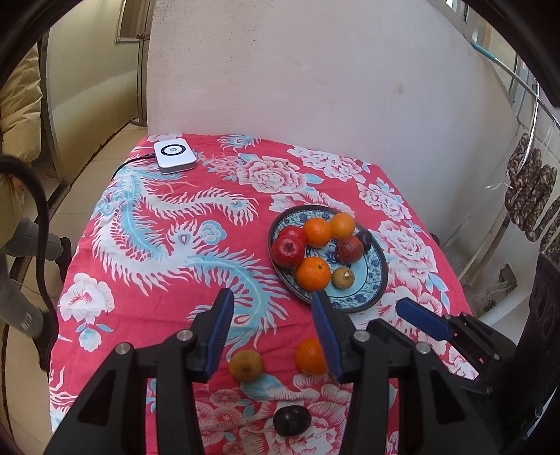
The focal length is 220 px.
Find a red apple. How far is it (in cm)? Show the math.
Pixel: (286, 250)
Opposite edges: (270, 250), (304, 253)
Apparent span = sqrt((304 - 270)**2 + (253 - 250)**2) = 34 px
Actual span ~ 3.0 cm
Depth = focal length * actual span / apparent span = 220 * 3.0 / 34 = 19.4 cm
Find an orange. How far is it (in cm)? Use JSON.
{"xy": [312, 275], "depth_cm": 18.7}
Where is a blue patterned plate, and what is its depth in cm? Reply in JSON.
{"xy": [370, 271], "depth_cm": 23.8}
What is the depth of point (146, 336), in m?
0.143
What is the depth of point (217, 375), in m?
0.137
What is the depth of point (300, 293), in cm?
19.1
